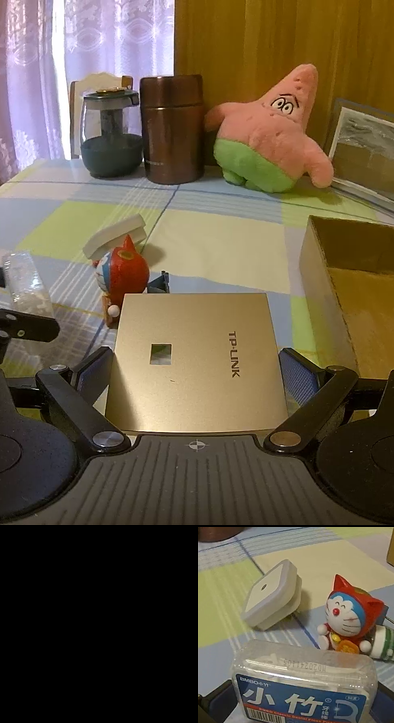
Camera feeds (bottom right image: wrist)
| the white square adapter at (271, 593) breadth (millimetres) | 70 |
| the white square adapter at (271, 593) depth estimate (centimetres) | 21.4 |
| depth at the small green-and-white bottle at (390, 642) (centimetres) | 20.2 |
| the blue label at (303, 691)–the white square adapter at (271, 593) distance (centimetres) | 11.5 |
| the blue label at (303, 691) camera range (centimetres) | 12.3 |
